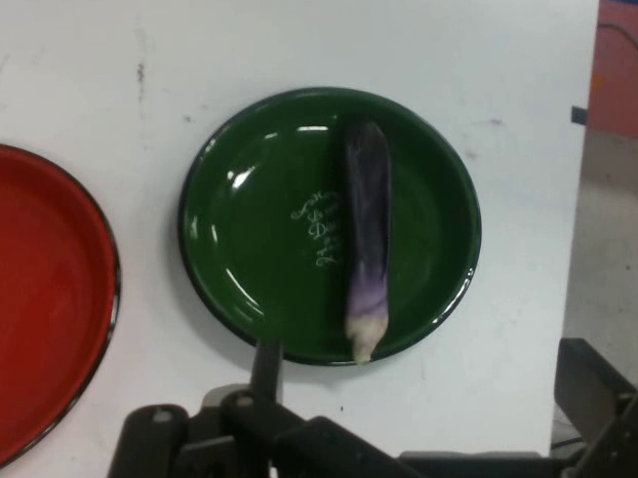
Q1. Give the pixel coordinates of a green plate.
A1. (198, 240)

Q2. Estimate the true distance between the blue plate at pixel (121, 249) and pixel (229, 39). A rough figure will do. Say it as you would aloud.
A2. No blue plate in this image.

